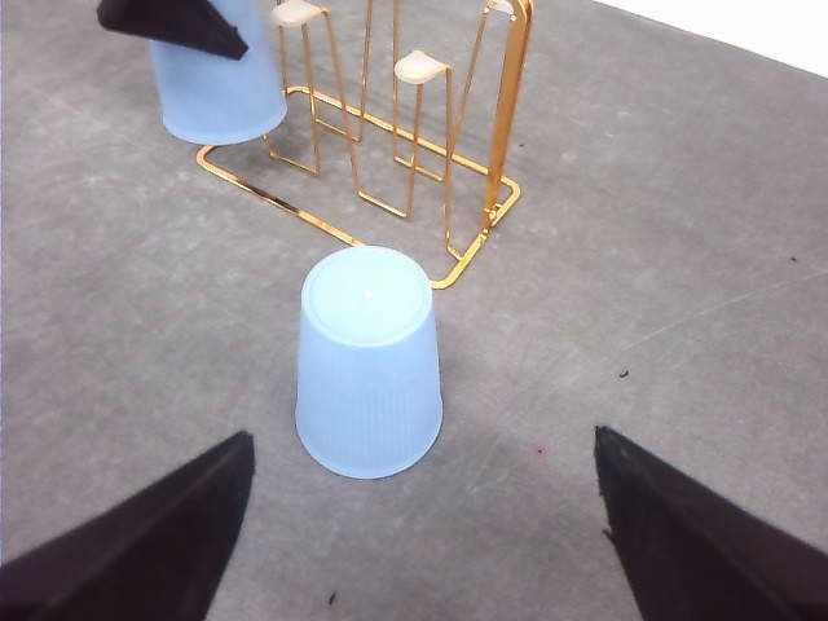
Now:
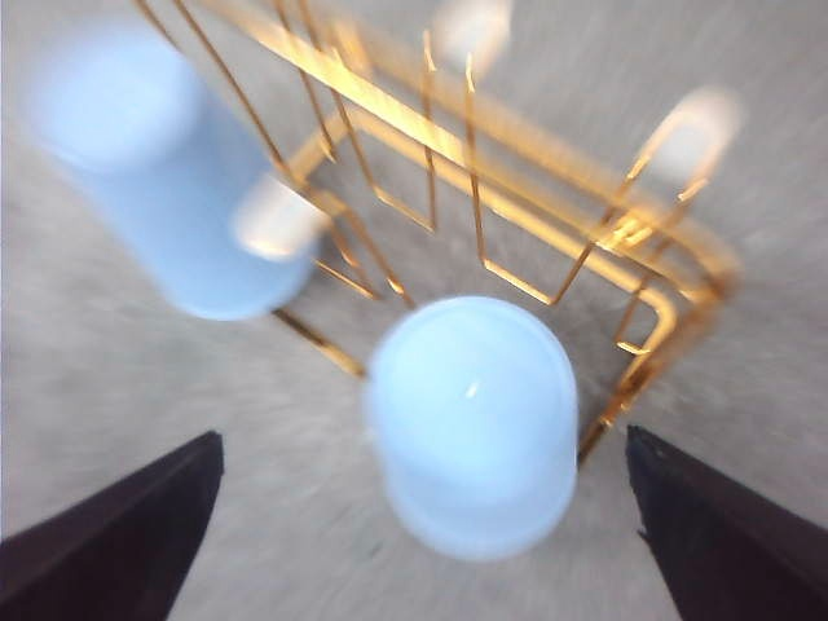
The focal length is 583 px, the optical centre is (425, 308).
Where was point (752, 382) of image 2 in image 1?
[572, 222]
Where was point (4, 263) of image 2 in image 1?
[2, 150]
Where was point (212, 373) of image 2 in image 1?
[186, 216]
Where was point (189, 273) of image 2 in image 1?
[199, 95]
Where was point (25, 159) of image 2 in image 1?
[27, 92]
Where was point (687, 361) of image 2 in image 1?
[532, 212]
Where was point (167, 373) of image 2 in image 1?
[146, 216]
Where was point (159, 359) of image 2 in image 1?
[140, 207]
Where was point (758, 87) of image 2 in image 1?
[562, 87]
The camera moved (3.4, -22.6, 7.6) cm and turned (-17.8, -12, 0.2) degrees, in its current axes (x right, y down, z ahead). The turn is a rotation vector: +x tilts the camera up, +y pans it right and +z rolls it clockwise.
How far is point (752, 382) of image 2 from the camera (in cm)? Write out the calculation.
In image 1: (572, 222)
Lens distortion: small
Without the rotation = (572, 222) rotated by (17.8, 12, -0.2) degrees = (736, 3)
Disparity in y = 3 - 382 = -379 px
Pixels from centre = 3 - 308 = -305 px
Depth = (focal length * move down - pixels from centre * move ahead) / disparity = (583 * (-22.6) - (-305) * 7.6) / (-379) = (-13175.8 - (-2318)) / (-379) = -10857.8 / (-379) = 28.6 cm
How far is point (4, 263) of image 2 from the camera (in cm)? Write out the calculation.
In image 1: (2, 150)
Lens distortion: small
Without the rotation = (2, 150) rotated by (17.8, 12, -0.2) degrees = (124, -33)
Disparity in y = -33 - 263 = -296 px
Pixels from centre = -33 - 308 = -341 px
Depth = (focal length * move down - pixels from centre * move ahead) / disparity = (583 * (-22.6) - (-341) * 7.6) / (-296) = (-13175.8 - (-2591.6)) / (-296) = -10584.2 / (-296) = 35.8 cm
